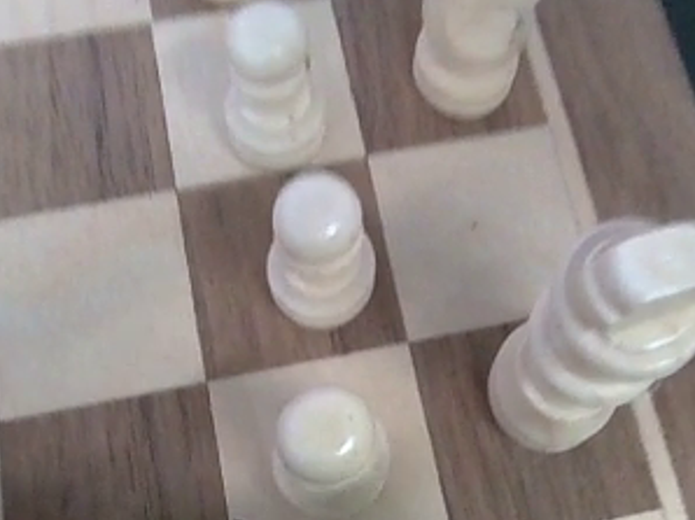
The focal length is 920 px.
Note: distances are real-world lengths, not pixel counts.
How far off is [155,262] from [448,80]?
0.052 meters

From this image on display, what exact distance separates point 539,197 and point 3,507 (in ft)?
0.294

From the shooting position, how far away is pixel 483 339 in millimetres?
134

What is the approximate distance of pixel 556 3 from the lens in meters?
0.153

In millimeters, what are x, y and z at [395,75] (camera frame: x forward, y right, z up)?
(148, 8, 30)

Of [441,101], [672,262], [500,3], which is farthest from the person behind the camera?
[441,101]

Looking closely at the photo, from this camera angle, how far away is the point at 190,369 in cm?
13.2

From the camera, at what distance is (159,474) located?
0.416ft

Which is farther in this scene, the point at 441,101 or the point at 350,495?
the point at 441,101

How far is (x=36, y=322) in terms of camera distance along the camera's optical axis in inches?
5.28

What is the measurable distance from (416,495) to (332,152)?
0.054m

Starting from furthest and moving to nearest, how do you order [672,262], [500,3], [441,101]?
[441,101], [500,3], [672,262]

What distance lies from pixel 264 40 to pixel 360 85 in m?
0.031

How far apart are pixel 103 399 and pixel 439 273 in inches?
2.04

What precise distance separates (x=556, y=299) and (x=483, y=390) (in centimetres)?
4.3

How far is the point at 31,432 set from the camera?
129mm

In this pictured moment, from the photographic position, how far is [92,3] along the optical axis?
0.153 meters

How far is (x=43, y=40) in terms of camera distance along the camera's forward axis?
15.0 centimetres

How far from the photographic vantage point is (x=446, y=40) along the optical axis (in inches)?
5.09

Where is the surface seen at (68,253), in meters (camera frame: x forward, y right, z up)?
(0.138, -0.041, 0.001)

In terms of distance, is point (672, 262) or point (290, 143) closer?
point (672, 262)

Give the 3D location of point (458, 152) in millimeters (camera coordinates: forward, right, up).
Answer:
(144, 17, 17)

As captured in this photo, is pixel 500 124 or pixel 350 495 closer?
pixel 350 495
